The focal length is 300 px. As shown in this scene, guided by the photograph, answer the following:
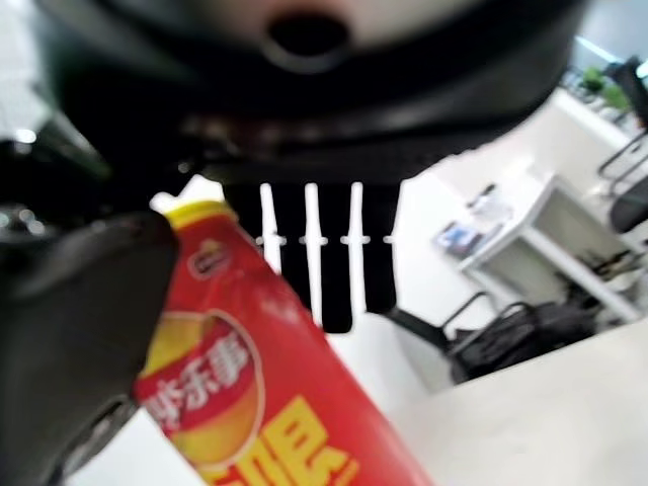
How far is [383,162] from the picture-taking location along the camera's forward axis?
6.9 centimetres

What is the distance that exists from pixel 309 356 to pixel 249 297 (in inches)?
0.89

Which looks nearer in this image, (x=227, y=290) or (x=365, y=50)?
(x=365, y=50)

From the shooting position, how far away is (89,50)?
44 millimetres

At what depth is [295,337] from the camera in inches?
3.22

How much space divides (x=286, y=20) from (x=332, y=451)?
8.8 cm

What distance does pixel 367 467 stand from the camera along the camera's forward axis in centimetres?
7.6

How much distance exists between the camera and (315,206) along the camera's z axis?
11.7 cm

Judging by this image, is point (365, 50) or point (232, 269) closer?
point (365, 50)

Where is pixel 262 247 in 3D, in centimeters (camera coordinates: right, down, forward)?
(-2.2, -0.2, 11.1)

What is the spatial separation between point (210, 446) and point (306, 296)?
0.183ft

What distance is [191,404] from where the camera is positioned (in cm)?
7.6

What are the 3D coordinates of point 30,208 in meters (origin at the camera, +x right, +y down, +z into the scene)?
(-0.052, -0.008, 0.054)

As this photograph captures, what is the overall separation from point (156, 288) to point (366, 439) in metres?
0.06

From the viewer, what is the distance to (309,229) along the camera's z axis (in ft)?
0.41

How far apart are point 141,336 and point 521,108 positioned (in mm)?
91

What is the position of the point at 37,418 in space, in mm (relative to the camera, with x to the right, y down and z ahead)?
(-58, 33, 61)

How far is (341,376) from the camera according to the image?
0.08 metres

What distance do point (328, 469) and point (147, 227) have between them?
70 mm

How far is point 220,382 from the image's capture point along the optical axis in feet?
0.25
